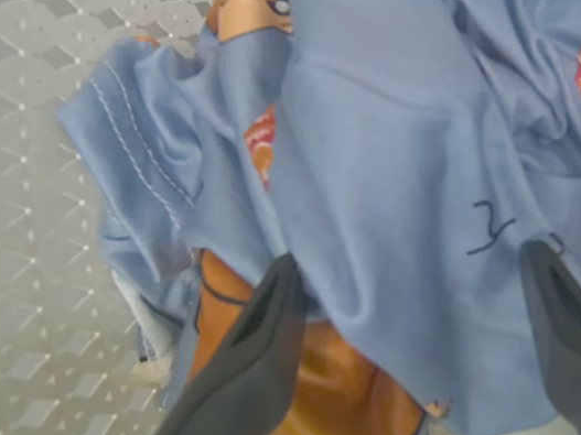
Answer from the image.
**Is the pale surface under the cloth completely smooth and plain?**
No, it has a repeating textured pattern.

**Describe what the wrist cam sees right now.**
Crumpled, soft fabric with cartoon-style prints fills most of the view, mainly light blue with some orange. It lies on a pale grey surface with a raised, shiny pattern. Two dark gripper fingers reach in from the bottom and right edges.

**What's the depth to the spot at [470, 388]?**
approx. 10.1 cm

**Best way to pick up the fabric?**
Pinch a raised fold and lift slowly.

